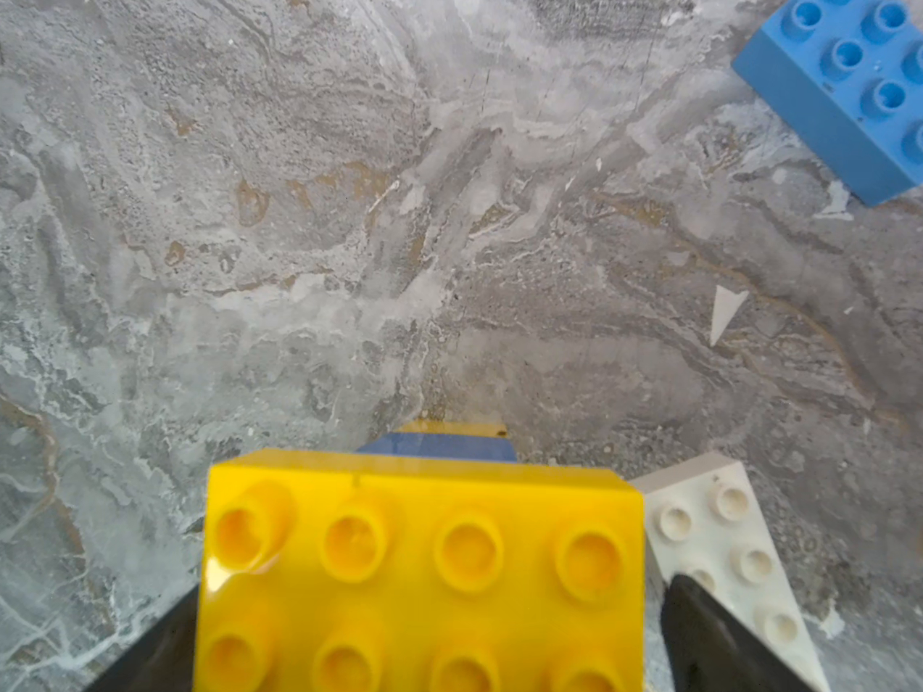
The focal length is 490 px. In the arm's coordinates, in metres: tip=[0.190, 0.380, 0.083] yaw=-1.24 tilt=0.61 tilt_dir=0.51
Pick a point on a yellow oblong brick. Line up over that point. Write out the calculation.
Yellow oblong brick: at (420, 580)
Where the gripper would land: (451, 608)
Gap right in the image ≈ 0.000 m
Gap up in the image ≈ 0.016 m
Image right, in the arm's axes = (cos(yaw), sin(yaw)) = (cos(-1.24), sin(-1.24)) = (0.325, -0.946)
Image up, in the arm's axes = (-sin(yaw), cos(yaw)) = (0.946, 0.325)
Move = gap right · image right + gap up · image up = 0.000 · (0.325, -0.946) + 0.016 · (0.946, 0.325) = (0.015, 0.005) m
New position = tip + move = (0.190, 0.380) + (0.015, 0.005) = (0.205, 0.385) m
Distance to move = √(0.015² + 0.005²) = 0.016 m
Lined up already (within 0.02 m)? 0.016 < 0.02, so yes
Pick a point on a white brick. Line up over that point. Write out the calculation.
White brick: at (721, 527)
Where the gripper would land: (451, 608)
Gap right in the image ≈ 0.070 m
Gap up in the image ≈ 0.006 m
Image right, in the arm's axes = (cos(yaw), sin(yaw)) = (cos(-1.24), sin(-1.24)) = (0.325, -0.946)
Image up, in the arm's axes = (-sin(yaw), cos(yaw)) = (0.946, 0.325)
Move = gap right · image right + gap up · image up = 0.070 · (0.325, -0.946) + 0.006 · (0.946, 0.325) = (0.028, -0.064) m
New position = tip + move = (0.190, 0.380) + (0.028, -0.064) = (0.218, 0.316) m
Distance to move = √(0.028² + (-0.064)²) = 0.070 m
Lined up already (within 0.02 m)? 0.070 ≥ 0.02, so no
